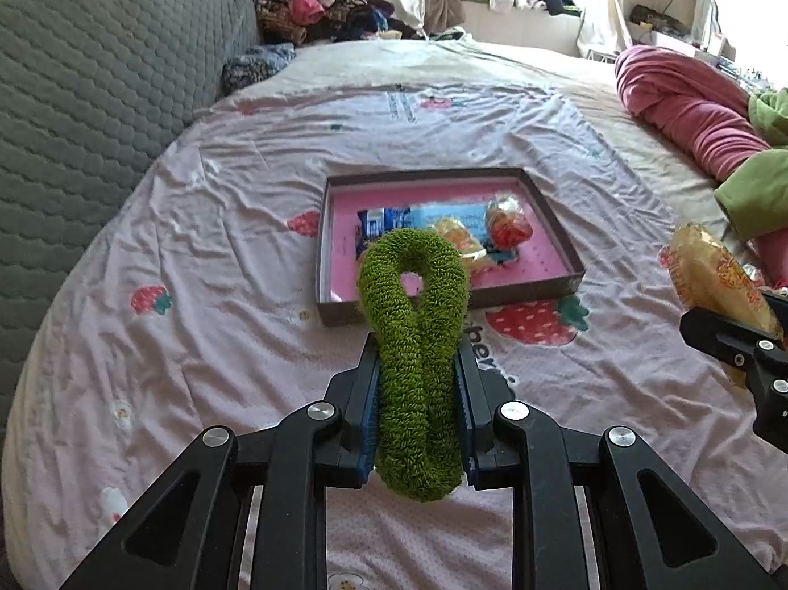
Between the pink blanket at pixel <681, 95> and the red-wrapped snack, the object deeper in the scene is the pink blanket.
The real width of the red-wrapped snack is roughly 5.0 centimetres.
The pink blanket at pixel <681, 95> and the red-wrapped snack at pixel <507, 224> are 74.9 centimetres apart.
